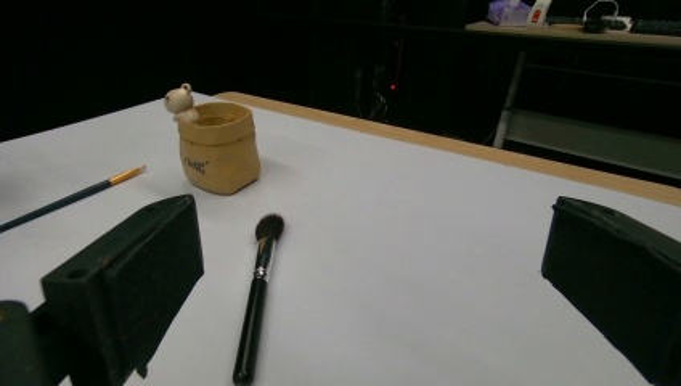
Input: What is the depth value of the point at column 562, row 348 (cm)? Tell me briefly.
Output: Somewhere near 20.9 centimetres.
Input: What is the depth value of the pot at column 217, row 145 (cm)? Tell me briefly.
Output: Somewhere near 33.4 centimetres.
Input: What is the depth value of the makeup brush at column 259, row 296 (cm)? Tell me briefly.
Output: Somewhere near 23.2 centimetres.
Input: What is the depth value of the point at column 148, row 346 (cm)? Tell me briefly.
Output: Somewhere near 6.9 centimetres.
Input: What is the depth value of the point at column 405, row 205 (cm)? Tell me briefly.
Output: Somewhere near 34.8 centimetres.
